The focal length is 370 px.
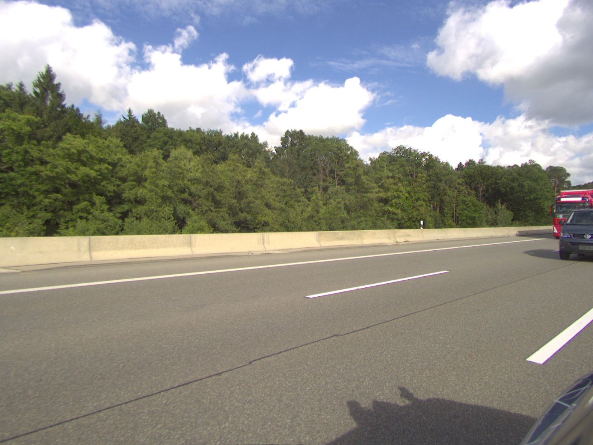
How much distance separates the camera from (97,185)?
39.5 meters

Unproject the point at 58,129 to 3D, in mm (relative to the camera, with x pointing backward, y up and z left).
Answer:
(-44944, 11416, 30436)

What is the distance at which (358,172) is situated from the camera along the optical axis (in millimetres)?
62410

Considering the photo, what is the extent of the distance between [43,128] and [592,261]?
44.5 meters

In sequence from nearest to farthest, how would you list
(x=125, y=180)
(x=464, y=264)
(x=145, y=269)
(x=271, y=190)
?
(x=145, y=269) → (x=464, y=264) → (x=125, y=180) → (x=271, y=190)

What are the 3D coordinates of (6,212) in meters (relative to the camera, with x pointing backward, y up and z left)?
(-26.47, 0.74, 22.09)

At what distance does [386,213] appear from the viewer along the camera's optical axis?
70482mm

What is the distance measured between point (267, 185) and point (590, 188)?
123 feet

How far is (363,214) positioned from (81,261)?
5672 centimetres

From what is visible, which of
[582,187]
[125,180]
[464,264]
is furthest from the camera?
[125,180]

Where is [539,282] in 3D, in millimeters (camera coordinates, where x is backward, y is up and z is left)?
(-9100, -1357, -5674)

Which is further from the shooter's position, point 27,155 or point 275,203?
point 275,203

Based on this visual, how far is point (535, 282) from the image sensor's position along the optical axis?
9.14m

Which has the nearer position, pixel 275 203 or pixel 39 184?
pixel 39 184

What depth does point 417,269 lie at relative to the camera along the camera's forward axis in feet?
36.3

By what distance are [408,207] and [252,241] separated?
69.3m

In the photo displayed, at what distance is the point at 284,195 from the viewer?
2446 inches

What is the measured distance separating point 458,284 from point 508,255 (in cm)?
874

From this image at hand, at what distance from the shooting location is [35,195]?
3257cm

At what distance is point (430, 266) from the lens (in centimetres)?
1182

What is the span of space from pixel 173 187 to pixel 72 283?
37047 mm

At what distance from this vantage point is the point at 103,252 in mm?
11325
